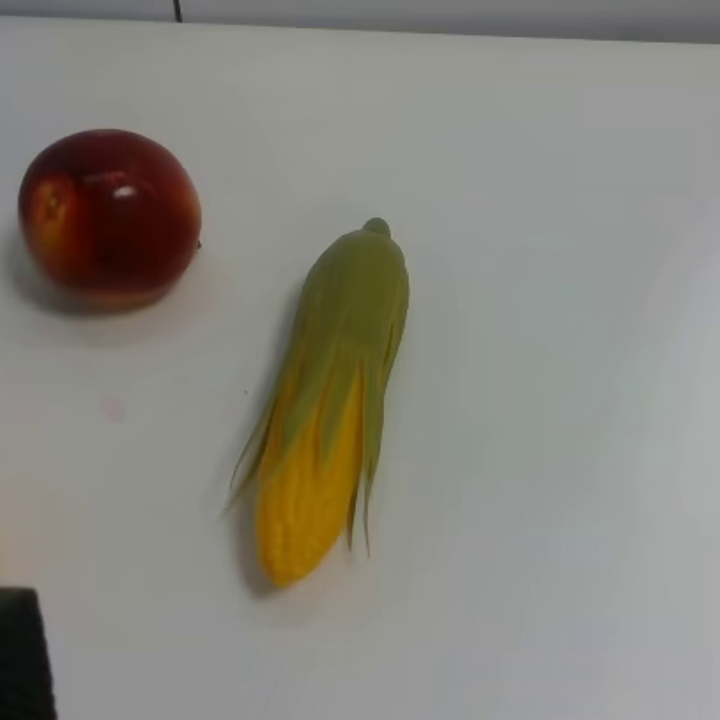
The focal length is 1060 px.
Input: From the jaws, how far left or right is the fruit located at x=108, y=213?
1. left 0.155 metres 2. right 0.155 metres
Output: 1
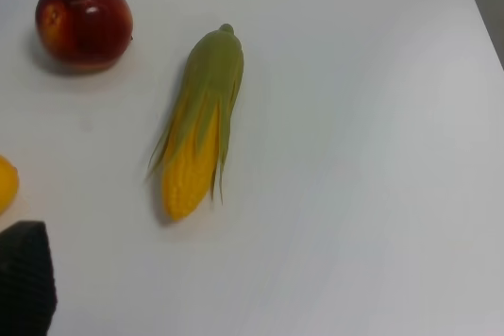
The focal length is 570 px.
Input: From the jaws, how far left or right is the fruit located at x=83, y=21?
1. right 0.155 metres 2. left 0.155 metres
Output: 2
